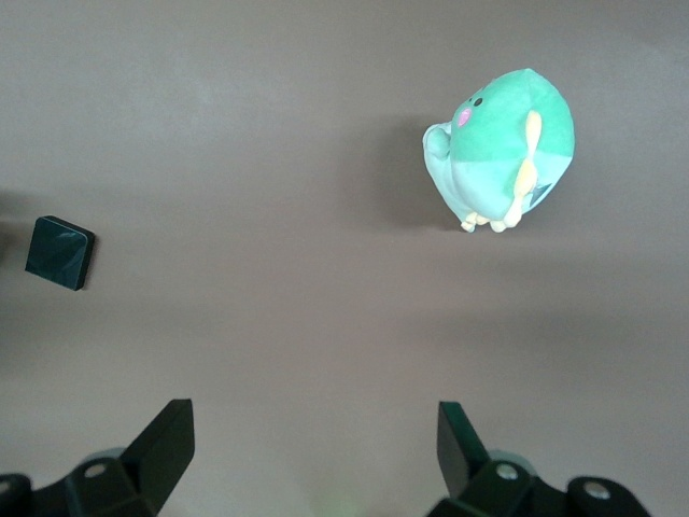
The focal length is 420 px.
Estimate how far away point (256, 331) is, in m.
0.576
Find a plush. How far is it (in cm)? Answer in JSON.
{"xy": [503, 151], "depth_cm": 34.0}
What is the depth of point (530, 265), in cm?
53.8
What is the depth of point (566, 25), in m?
0.473
